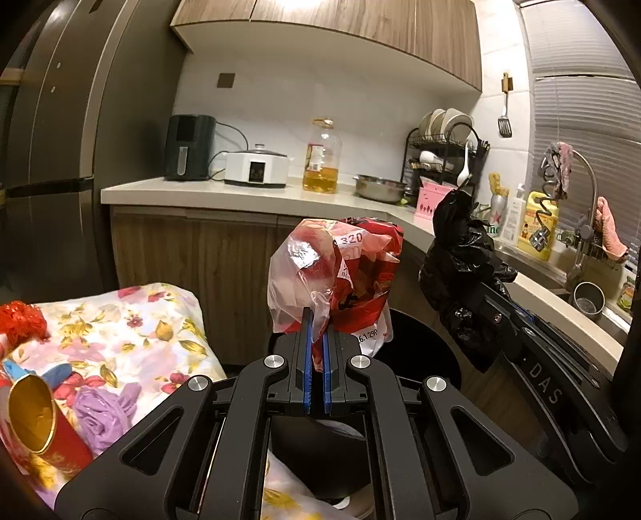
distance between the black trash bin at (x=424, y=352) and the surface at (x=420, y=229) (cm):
34
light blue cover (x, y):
No light blue cover visible
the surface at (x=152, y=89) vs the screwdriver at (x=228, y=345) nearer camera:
Screwdriver not found
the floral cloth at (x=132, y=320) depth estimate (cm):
31
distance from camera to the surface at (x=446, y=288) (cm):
14
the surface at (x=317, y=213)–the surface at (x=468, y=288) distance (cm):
62
